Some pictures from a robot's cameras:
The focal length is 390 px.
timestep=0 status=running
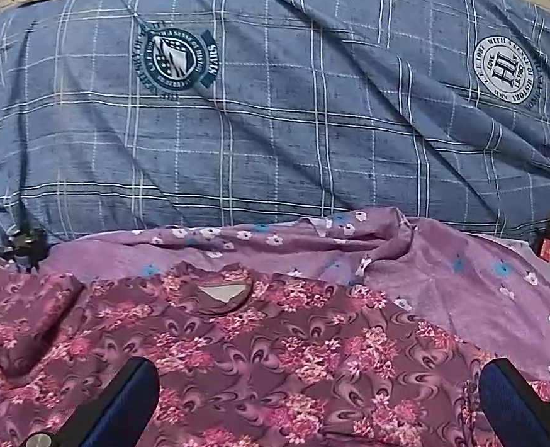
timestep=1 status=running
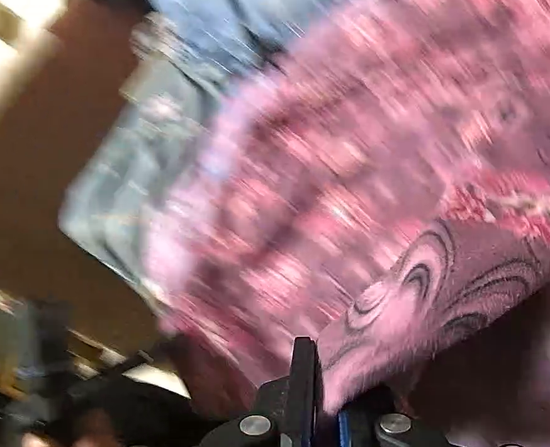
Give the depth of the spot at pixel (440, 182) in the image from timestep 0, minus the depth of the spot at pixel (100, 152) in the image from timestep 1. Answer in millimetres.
-352 millimeters.
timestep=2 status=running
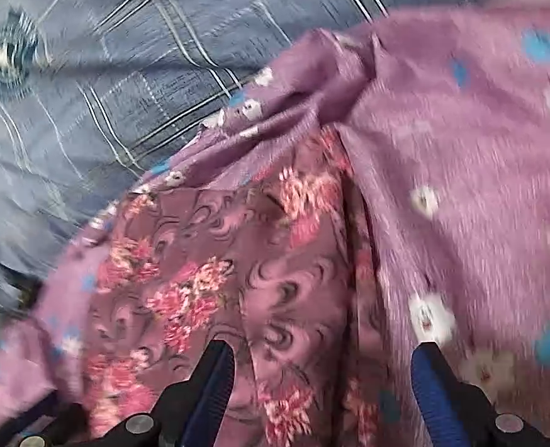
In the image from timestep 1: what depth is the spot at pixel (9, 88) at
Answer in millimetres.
759 millimeters.
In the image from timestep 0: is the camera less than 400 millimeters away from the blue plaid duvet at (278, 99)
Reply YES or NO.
NO.
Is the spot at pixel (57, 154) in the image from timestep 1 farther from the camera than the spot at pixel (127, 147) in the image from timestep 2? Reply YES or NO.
YES.
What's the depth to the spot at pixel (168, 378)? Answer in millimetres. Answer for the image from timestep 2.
197 millimeters.
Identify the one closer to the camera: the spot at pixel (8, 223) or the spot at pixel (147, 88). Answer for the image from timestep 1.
The spot at pixel (8, 223).
